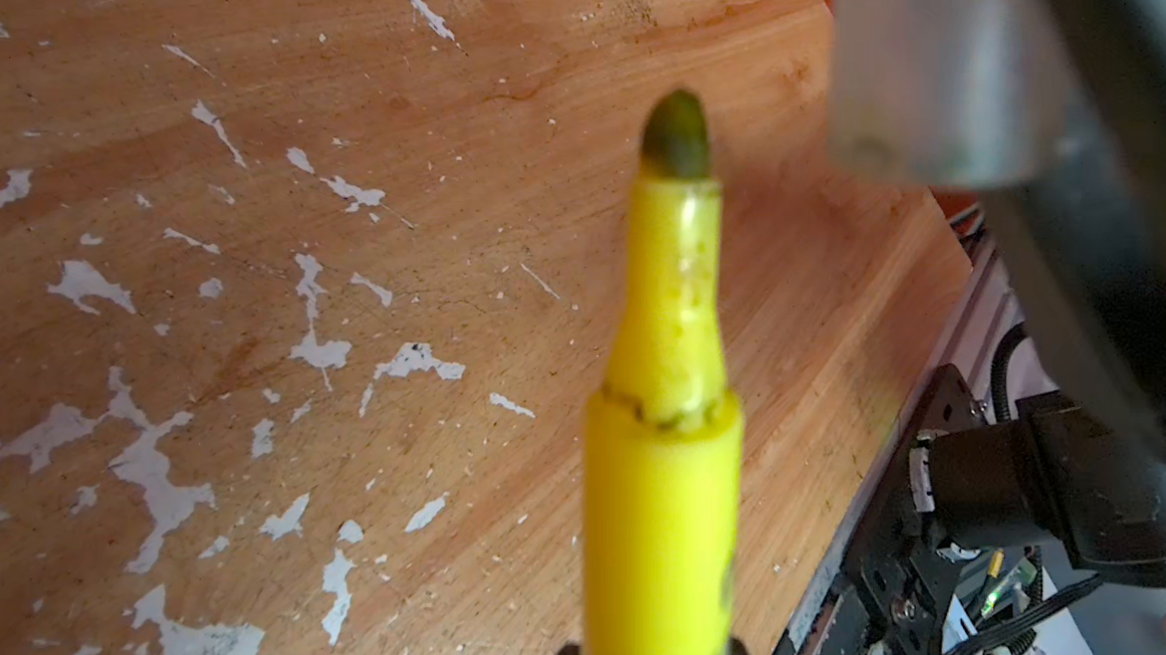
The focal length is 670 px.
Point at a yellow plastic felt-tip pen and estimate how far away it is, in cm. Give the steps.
Location: (662, 412)
Opposite edges: (585, 502), (737, 506)
Apparent size = √((737 − 585)² + (506 − 502)²) = 152 px
Physical size ≈ 1.5 cm
Depth = focal length × physical size / apparent size = 670 × 1.5 / 152 = 6.6 cm
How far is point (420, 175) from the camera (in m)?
0.253
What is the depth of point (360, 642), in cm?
19.2
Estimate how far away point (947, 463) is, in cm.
37.7
